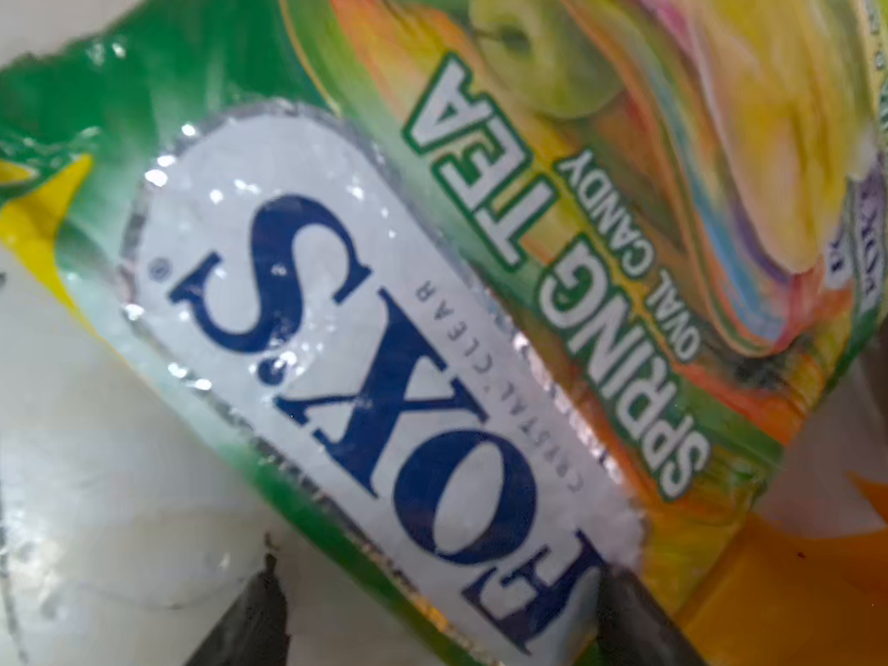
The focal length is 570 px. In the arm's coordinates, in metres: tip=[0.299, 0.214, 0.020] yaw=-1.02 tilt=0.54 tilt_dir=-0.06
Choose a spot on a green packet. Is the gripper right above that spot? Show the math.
Green packet: pixel (474, 189)
Going straight down, the gripper lands at: (430, 601)
Offset right in the image: about -0.001 m
Offset up in the image: about 0.061 m
Image right, in the arm's axes = (cos(yaw), sin(yaw)) = (cos(-1.02), sin(-1.02)) = (0.523, -0.852)
Image up, in the arm's axes = (-sin(yaw), cos(yaw)) = (0.852, 0.523)
Move = offset right * image right + offset up * image up = -0.001 * (0.523, -0.852) + 0.061 * (0.852, 0.523) = (0.051, 0.033) m
New position = tip + move = (0.299, 0.214) + (0.051, 0.033) = (0.350, 0.247) m
Distance to move = sqrt(0.051^2 + 0.033^2) = 0.061 m
Lined up (within 0.02 m)? 0.061 >= 0.02, so no
